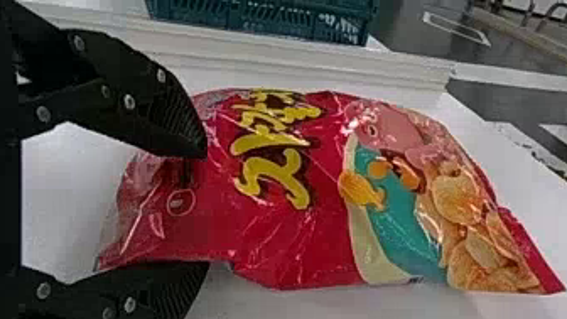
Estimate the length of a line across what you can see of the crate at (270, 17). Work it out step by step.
Real span ≈ 25.5 cm
Opposite edges: (184, 22), (370, 22)
Span in the image = 370 - 184 = 186 px
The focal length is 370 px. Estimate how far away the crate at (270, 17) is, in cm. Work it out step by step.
Distance = focal length · real span / span in the image = 370 · 25.5 / 186 = 50.7 cm
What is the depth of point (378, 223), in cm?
18.1
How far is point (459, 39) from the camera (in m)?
5.045
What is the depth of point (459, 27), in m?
5.828
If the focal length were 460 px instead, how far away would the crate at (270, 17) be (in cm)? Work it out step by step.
Distance = focal length · real span / span in the image = 460 · 25.5 / 186 = 63.1 cm
